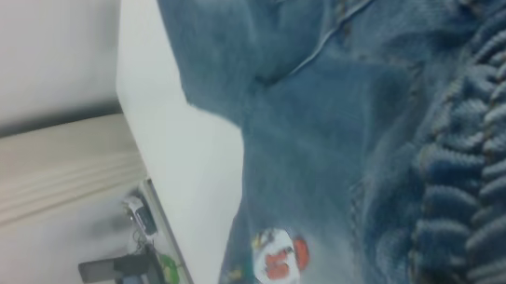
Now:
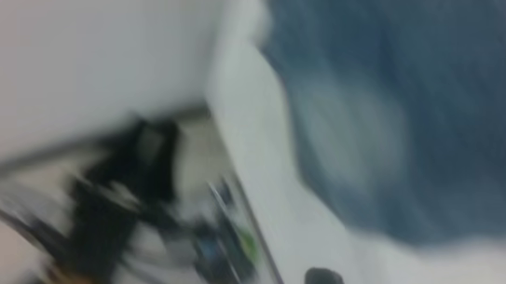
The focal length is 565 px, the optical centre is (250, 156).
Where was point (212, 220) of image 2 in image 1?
[136, 247]
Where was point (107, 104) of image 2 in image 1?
[7, 90]
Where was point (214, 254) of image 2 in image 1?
out of view
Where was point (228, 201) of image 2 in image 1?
[149, 225]
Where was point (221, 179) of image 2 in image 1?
[133, 182]
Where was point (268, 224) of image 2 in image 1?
[175, 216]
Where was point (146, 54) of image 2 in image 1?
[46, 30]
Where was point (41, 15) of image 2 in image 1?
out of view
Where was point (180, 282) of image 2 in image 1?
out of view
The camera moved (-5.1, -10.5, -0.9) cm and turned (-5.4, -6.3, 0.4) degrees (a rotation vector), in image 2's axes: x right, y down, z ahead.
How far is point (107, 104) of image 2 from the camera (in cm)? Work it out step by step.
In image 1: (7, 90)
Lens distortion: small
With the camera's turn undone = (7, 90) rotated by (5.4, 6.3, -0.4) degrees = (74, 40)
Disparity in y = 40 - 104 = -64 px
Pixels from centre = 40 - 156 = -116 px
Depth = (focal length · move down - pixels from centre · move ahead) / disparity = (565 · (-10.5) - (-116) · (-0.9)) / (-64) = (-5932.5 - 104.4) / (-64) = -6036.9 / (-64) = 94.3 cm
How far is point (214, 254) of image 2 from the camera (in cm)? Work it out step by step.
In image 1: out of view, so can't triangulate
Depth by eye ≈ 270.0 cm
